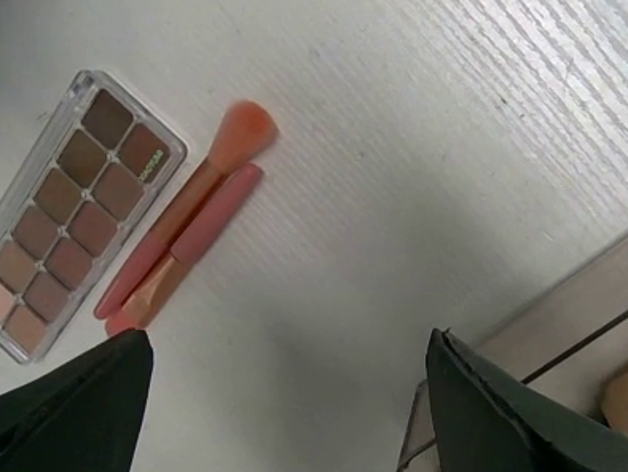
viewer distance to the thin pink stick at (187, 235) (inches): 10
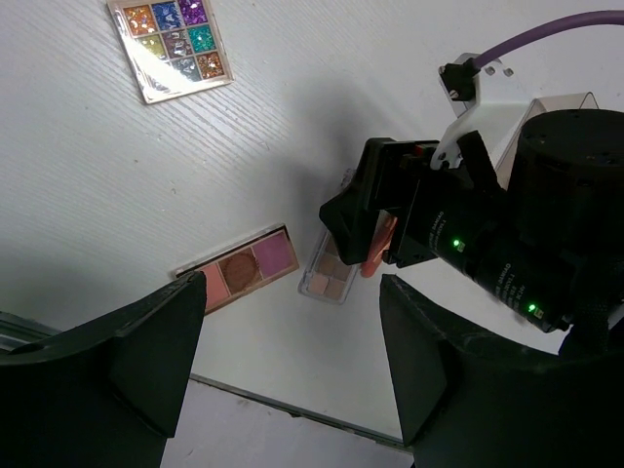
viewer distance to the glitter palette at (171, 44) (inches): 11
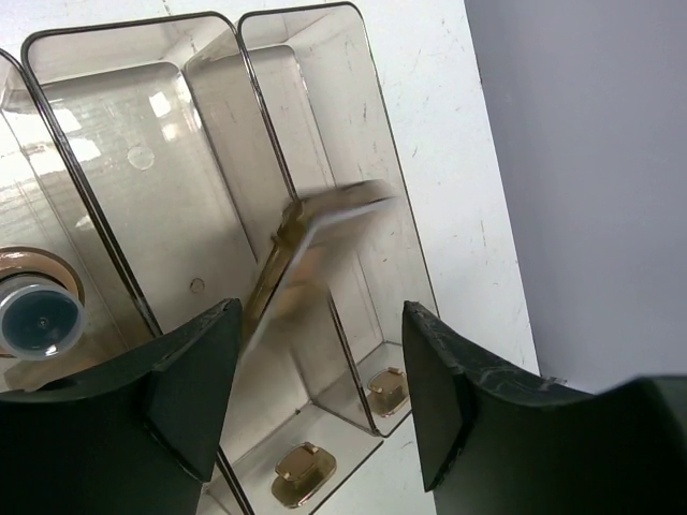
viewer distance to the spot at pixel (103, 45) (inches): 6
